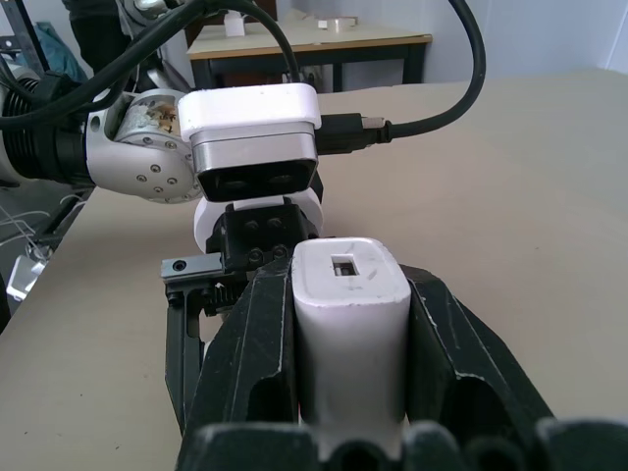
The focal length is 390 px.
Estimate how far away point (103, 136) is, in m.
0.220
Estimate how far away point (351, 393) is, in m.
0.073
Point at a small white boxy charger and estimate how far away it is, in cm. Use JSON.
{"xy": [351, 308], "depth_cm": 6.8}
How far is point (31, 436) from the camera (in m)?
0.162
